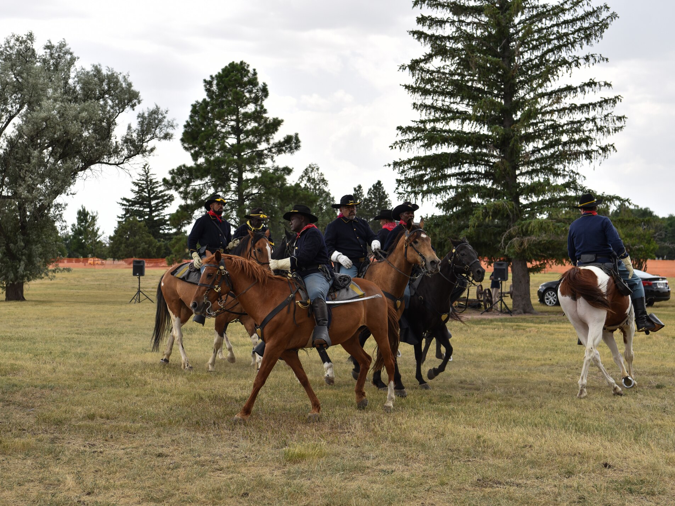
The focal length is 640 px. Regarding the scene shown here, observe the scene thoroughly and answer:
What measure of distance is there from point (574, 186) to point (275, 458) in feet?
64.6

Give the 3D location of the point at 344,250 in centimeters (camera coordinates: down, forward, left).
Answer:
(-3, 1036, -11)

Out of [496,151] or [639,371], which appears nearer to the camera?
[639,371]

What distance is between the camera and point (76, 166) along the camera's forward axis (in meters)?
30.2

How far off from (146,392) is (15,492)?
4046mm

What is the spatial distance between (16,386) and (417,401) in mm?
5993

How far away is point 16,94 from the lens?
28840mm

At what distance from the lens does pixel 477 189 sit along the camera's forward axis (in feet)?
75.8

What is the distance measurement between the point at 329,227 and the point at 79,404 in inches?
180

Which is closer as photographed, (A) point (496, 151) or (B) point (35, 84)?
(A) point (496, 151)

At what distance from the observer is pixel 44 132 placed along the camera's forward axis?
28.9m

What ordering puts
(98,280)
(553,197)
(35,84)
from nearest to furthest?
(553,197) → (35,84) → (98,280)

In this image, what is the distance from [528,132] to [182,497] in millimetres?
20733

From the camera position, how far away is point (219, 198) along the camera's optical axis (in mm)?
11390

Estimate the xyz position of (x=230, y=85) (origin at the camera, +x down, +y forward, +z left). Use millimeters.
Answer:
(-10643, 40998, 6789)

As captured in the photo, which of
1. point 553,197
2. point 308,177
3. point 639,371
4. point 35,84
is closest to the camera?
point 639,371

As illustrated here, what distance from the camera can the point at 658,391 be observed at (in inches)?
370

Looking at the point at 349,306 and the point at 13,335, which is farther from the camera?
the point at 13,335

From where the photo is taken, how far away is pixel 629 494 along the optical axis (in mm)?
5133

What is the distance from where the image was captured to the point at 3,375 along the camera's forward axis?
1058 centimetres

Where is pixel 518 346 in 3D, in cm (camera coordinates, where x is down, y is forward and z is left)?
(216, 1490, -419)

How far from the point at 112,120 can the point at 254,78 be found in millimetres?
11869

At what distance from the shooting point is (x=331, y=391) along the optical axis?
9508mm
